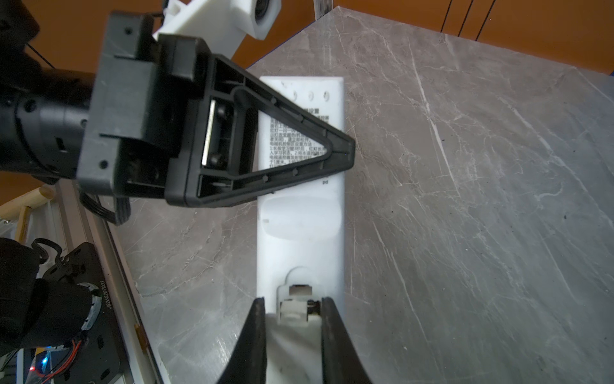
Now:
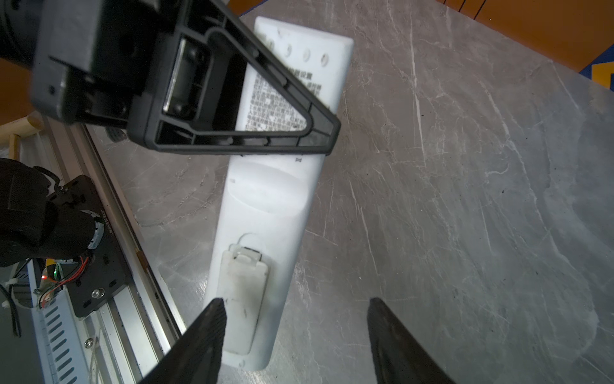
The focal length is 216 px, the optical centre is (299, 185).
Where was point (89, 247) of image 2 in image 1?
[83, 328]
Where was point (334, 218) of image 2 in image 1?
[361, 268]
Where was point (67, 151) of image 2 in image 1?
[74, 218]
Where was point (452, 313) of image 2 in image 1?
out of view
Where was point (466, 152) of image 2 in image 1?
[505, 175]
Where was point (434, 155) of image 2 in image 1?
[466, 182]
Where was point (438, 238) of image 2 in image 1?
[497, 285]
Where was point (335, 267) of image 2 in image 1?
[371, 335]
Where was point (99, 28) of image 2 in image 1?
moved
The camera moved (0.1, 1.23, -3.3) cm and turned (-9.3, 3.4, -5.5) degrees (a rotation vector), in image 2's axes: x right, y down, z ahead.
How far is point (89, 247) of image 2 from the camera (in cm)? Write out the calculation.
Match in image 1: (83, 328)
Lens distortion: small, but non-square pixels can throw off triangulation
Depth: about 29.5 cm
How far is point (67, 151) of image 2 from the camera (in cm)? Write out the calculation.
Match in image 1: (74, 218)
Lens distortion: small
Corrected for the turn = (74, 218) rotated by (9.3, -3.4, 5.5) degrees = (46, 160)
Shift in x = 46 - 67 = -21 px
Pixels from centre = 46 - 299 = -253 px
Depth = (focal length * move right - pixels from centre * move ahead) / shift = (216 * 0.1 - (-253) * (-3.3)) / (-21) = (21.6 - 834.9) / (-21) = -813.3 / (-21) = 38.7 cm
